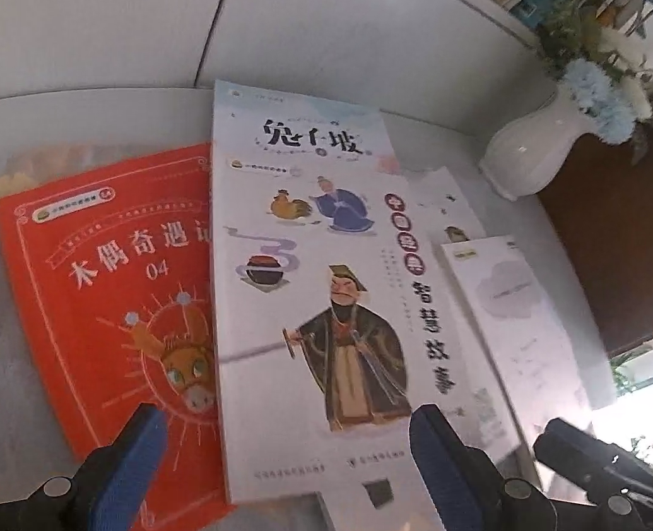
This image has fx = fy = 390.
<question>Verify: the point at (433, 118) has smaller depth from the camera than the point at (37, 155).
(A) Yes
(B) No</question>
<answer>(B) No</answer>
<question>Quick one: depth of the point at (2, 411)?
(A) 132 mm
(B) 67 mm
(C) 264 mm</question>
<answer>(A) 132 mm</answer>
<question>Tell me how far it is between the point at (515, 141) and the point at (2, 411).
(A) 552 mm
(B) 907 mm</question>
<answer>(A) 552 mm</answer>
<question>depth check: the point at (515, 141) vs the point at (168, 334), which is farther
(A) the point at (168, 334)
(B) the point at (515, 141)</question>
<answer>(B) the point at (515, 141)</answer>
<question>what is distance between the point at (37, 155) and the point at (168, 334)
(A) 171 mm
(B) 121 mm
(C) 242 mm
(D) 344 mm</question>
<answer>(A) 171 mm</answer>
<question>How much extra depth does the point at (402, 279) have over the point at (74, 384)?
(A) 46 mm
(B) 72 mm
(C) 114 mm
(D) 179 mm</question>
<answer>(C) 114 mm</answer>
